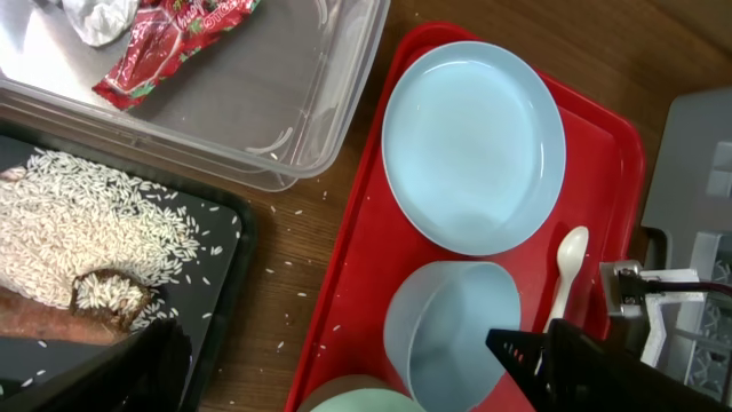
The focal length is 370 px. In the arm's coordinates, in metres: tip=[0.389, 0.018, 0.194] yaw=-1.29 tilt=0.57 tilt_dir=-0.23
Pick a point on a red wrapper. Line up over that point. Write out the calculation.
Red wrapper: pixel (178, 26)
Where the gripper would land: (287, 257)
Offset right in the picture ≈ -0.077 m
Offset up in the picture ≈ 0.161 m
Picture right, in the arm's axes = (cos(yaw), sin(yaw)) = (cos(-1.29), sin(-1.29)) = (0.277, -0.961)
Picture up, in the arm's axes = (-sin(yaw), cos(yaw)) = (0.961, 0.277)
Move = offset right × picture right + offset up × picture up = -0.077 × (0.277, -0.961) + 0.161 × (0.961, 0.277) = (0.133, 0.119) m
New position = tip + move = (0.389, 0.018) + (0.133, 0.119) = (0.522, 0.137) m
Distance to move = √(0.133² + 0.119²) = 0.178 m
Lined up before the move (within 0.02 m)? 0.178 ≥ 0.02, so no
